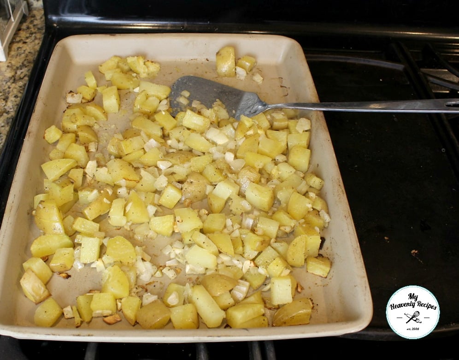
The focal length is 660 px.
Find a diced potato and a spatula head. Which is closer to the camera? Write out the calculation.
Diced potato: pixel (207, 307), depth ≈ 52.1 cm
Spatula head: pixel (213, 94), depth ≈ 67.6 cm
Compare the depths: 52.1 < 67.6
Answer: diced potato
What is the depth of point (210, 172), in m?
0.61
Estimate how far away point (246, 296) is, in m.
0.55
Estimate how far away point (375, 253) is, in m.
0.58
